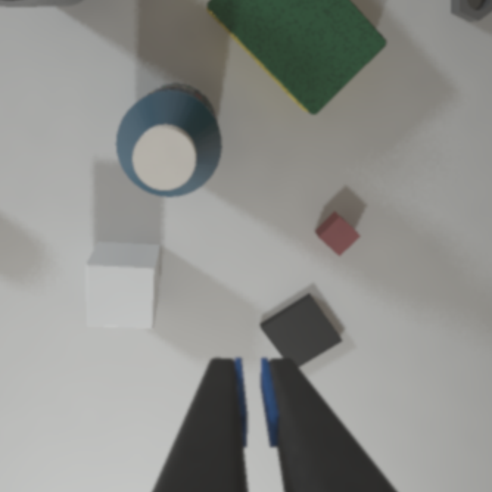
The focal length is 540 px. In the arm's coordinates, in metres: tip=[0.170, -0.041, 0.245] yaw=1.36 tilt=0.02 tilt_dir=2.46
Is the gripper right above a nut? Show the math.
Nut: at (486, 2)
Going straight down, the gripper lands at: (215, 152)
Offset right in the picture ≈ 0.178 m
Offset up in the picture ≈ 0.103 m
Picture right, in the arm's axes = (cos(yaw), sin(yaw)) = (cos(1.36), sin(1.36)) = (0.209, 0.978)
Picture up, in the arm's axes = (-sin(yaw), cos(yaw)) = (-0.978, 0.209)
Move = offset right × picture right + offset up × picture up = 0.178 × (0.209, 0.978) + 0.103 × (-0.978, 0.209) = (-0.064, 0.196) m
New position = tip + move = (0.170, -0.041) + (-0.064, 0.196) = (0.106, 0.155) m
Distance to move = √((-0.064)² + 0.196²) = 0.206 m
Lined up (within 0.02 m)? 0.206 ≥ 0.02, so no
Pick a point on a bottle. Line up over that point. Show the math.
Bottle: at (170, 145)
Going straight down, the gripper lands at: (215, 152)
Offset right in the picture ≈ -0.026 m
Offset up in the picture ≈ 0.027 m
Picture right, in the arm's axes = (cos(yaw), sin(yaw)) = (cos(1.36), sin(1.36)) = (0.209, 0.978)
Picture up, in the arm's axes = (-sin(yaw), cos(yaw)) = (-0.978, 0.209)
Move = offset right × picture right + offset up × picture up = -0.026 × (0.209, 0.978) + 0.027 × (-0.978, 0.209) = (-0.032, -0.020) m
New position = tip + move = (0.170, -0.041) + (-0.032, -0.020) = (0.138, -0.061) m
Distance to move = √((-0.032)² + (-0.020)²) = 0.038 m
Lined up before the move (within 0.02 m)? 0.038 ≥ 0.02, so no
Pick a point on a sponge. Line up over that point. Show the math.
Sponge: at (295, 22)
Going straight down, the gripper lands at: (215, 152)
Offset right in the picture ≈ 0.048 m
Offset up in the picture ≈ 0.088 m
Picture right, in the arm's axes = (cos(yaw), sin(yaw)) = (cos(1.36), sin(1.36)) = (0.209, 0.978)
Picture up, in the arm's axes = (-sin(yaw), cos(yaw)) = (-0.978, 0.209)
Move = offset right × picture right + offset up × picture up = 0.048 × (0.209, 0.978) + 0.088 × (-0.978, 0.209) = (-0.076, 0.065) m
New position = tip + move = (0.170, -0.041) + (-0.076, 0.065) = (0.094, 0.024) m
Distance to move = √((-0.076)² + 0.065²) = 0.100 m
Lined up before the move (within 0.02 m)? 0.100 ≥ 0.02, so no
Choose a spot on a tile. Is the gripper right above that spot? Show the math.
Tile: at (301, 330)
Going straight down, the gripper lands at: (215, 152)
Offset right in the picture ≈ 0.068 m
Offset up in the picture ≈ -0.140 m
Picture right, in the arm's axes = (cos(yaw), sin(yaw)) = (cos(1.36), sin(1.36)) = (0.209, 0.978)
Picture up, in the arm's axes = (-sin(yaw), cos(yaw)) = (-0.978, 0.209)
Move = offset right × picture right + offset up × picture up = 0.068 × (0.209, 0.978) + (-0.140) × (-0.978, 0.209) = (0.151, 0.037) m
New position = tip + move = (0.170, -0.041) + (0.151, 0.037) = (0.321, -0.004) m
Distance to move = √(0.151² + 0.037²) = 0.155 m
Lined up (within 0.02 m)? 0.155 ≥ 0.02, so no
